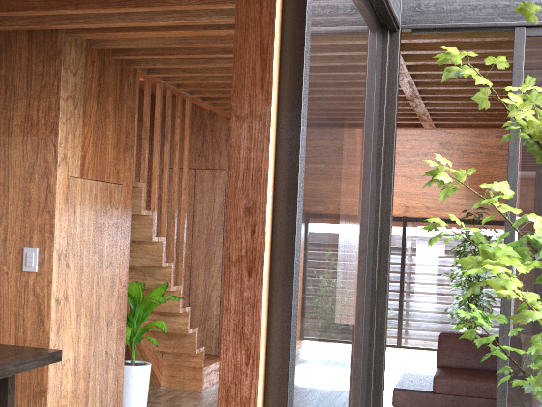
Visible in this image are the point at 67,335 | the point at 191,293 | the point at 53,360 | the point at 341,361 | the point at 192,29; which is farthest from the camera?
the point at 191,293

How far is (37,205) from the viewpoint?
4.45 m

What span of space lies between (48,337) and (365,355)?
1.67m

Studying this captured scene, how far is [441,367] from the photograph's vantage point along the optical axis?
22.3ft

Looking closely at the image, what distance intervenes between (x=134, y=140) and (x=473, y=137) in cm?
453

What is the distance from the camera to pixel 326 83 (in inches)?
107

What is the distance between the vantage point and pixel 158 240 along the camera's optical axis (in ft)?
19.2

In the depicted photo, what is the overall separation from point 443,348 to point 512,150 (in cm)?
324

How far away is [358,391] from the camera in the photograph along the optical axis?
3.73m

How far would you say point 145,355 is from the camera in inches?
261

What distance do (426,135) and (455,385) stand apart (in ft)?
10.9

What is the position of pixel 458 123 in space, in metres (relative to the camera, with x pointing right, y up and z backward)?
(1.64, 0.70, -7.69)

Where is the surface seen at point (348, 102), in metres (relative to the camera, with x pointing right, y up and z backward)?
(0.28, 0.37, -3.16)

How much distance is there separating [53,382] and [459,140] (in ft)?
18.5

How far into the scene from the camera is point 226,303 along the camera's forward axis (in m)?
2.02

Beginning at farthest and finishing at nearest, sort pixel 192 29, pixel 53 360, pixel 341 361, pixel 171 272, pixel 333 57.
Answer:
pixel 171 272, pixel 192 29, pixel 53 360, pixel 341 361, pixel 333 57

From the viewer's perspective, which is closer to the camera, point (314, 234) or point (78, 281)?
point (314, 234)

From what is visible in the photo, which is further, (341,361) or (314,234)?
(341,361)

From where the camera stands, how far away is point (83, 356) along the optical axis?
188 inches

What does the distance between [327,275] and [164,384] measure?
439 cm

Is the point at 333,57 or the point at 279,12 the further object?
the point at 333,57

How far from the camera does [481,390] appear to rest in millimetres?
6290

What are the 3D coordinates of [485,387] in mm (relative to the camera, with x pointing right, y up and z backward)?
(1553, -1333, -6284)
